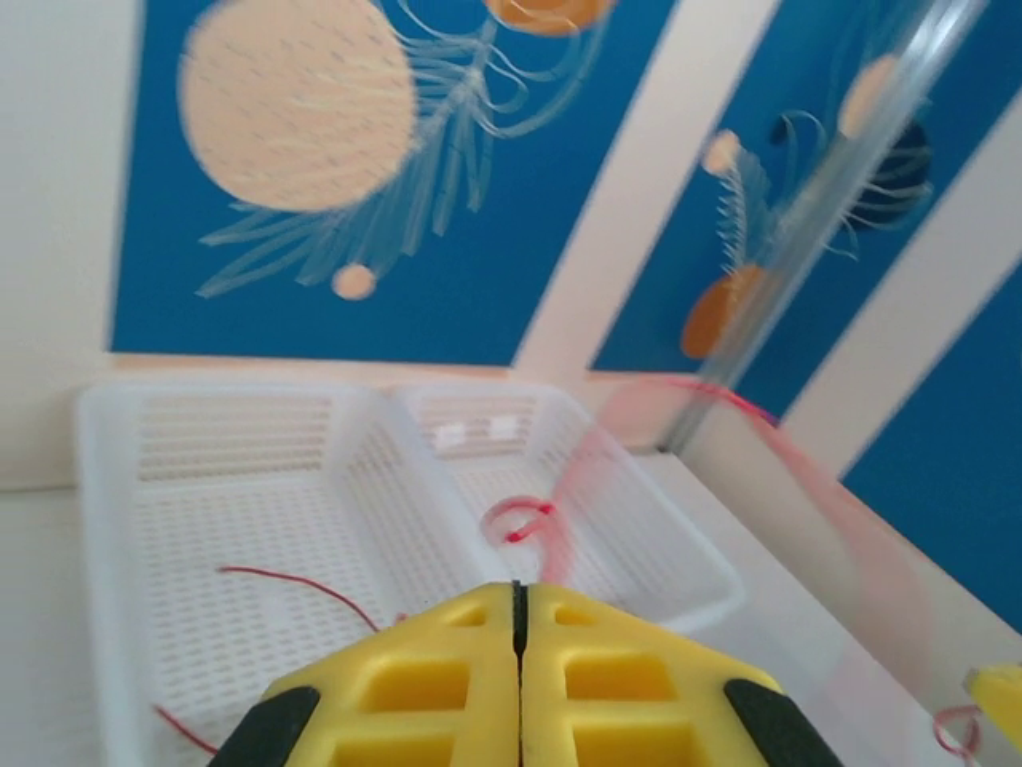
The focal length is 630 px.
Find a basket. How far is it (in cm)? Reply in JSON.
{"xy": [316, 483], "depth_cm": 63.6}
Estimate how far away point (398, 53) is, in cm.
47.7
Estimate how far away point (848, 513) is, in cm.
84.2
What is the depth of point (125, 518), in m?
0.51
